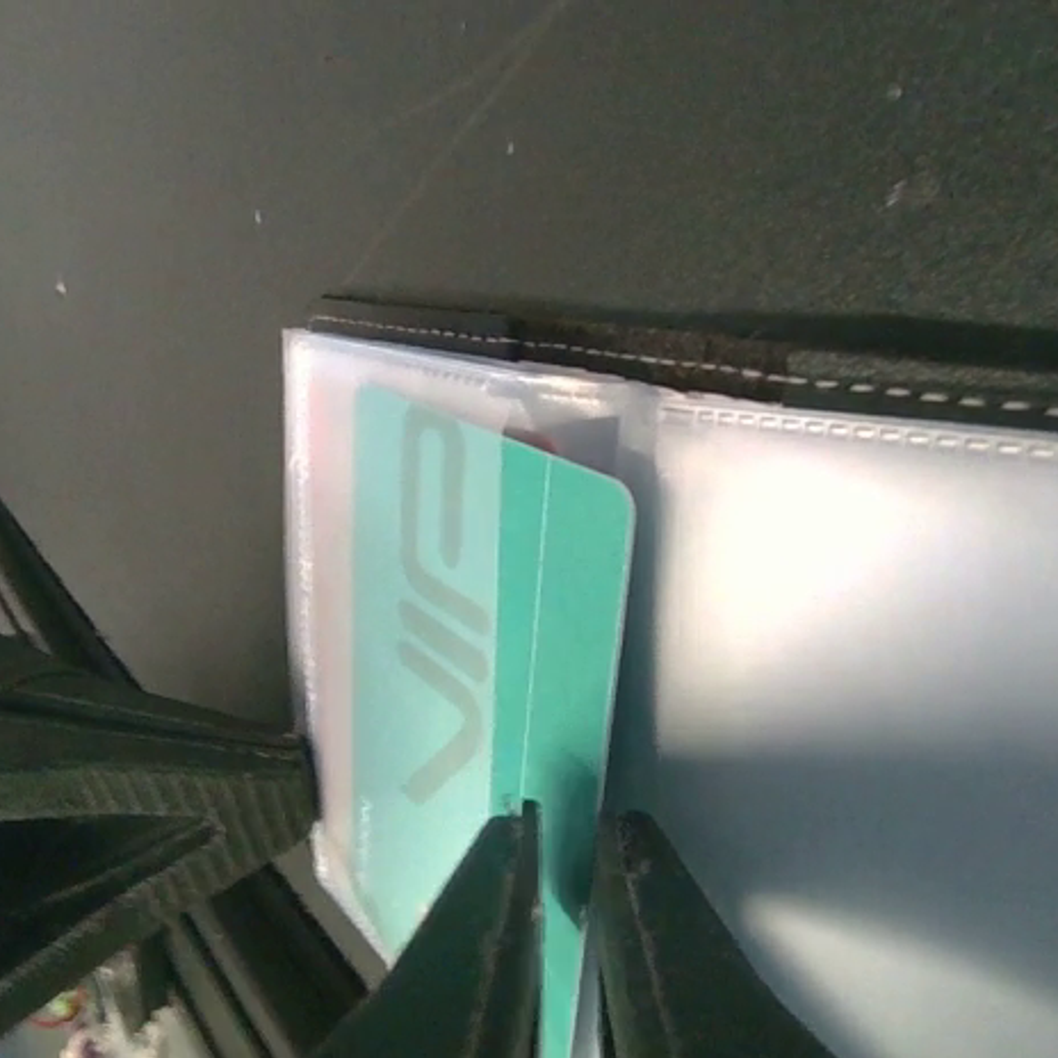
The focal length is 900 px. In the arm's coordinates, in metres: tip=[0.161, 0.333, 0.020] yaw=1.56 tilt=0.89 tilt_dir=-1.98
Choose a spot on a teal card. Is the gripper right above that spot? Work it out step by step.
Teal card: at (564, 593)
Spot straight below the gripper: (591, 850)
Gap right in the picture ≈ -0.002 m
Gap up in the picture ≈ 0.029 m
Picture right, in the arm's axes = (cos(yaw), sin(yaw)) = (cos(1.56), sin(1.56)) = (0.011, 1.000)
Picture up, in the arm's axes = (-sin(yaw), cos(yaw)) = (-1.000, 0.011)
Move = gap right × picture right + gap up × picture up = -0.002 × (0.011, 1.000) + 0.029 × (-1.000, 0.011) = (-0.029, -0.002) m
New position = tip + move = (0.161, 0.333) + (-0.029, -0.002) = (0.132, 0.331) m
Distance to move = √((-0.029)² + (-0.002)²) = 0.029 m
Lined up (within 0.02 m)? 0.029 ≥ 0.02, so no
